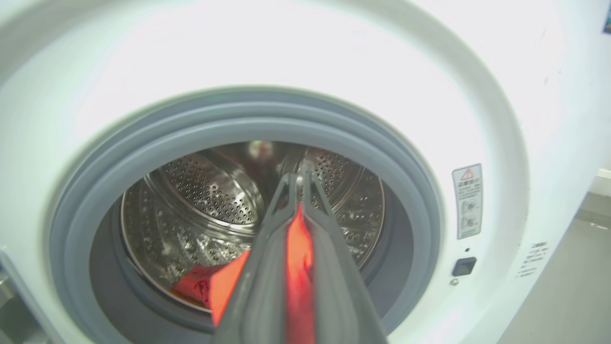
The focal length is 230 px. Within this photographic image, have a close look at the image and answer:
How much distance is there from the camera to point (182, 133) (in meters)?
0.15

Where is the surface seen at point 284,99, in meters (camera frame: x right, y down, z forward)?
(-0.014, -0.043, 0.154)

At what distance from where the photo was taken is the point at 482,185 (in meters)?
0.21

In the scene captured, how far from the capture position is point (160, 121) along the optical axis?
147mm

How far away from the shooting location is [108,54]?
0.13m

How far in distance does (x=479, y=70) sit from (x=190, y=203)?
2.092 ft

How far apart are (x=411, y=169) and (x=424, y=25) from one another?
0.333 feet

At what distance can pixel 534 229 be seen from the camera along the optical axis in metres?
0.21

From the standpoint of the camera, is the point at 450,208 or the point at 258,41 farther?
the point at 450,208

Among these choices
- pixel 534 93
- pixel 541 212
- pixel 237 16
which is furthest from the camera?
pixel 541 212

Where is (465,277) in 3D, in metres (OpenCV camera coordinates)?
(0.179, 0.127, 0.254)

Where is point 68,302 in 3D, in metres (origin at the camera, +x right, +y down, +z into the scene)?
(-0.203, 0.119, 0.186)

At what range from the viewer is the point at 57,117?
138 millimetres

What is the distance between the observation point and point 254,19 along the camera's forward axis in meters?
0.13

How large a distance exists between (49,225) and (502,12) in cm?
34.3

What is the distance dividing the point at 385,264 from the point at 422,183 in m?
0.14

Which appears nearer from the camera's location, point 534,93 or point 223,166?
point 534,93

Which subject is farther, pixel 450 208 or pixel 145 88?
pixel 450 208

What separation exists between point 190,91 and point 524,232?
1.010ft

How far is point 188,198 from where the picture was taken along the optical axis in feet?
1.97

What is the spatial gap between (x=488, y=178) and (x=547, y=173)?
4.5 centimetres

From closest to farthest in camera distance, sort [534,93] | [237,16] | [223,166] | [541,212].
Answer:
[237,16], [534,93], [541,212], [223,166]

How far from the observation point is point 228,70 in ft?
0.47
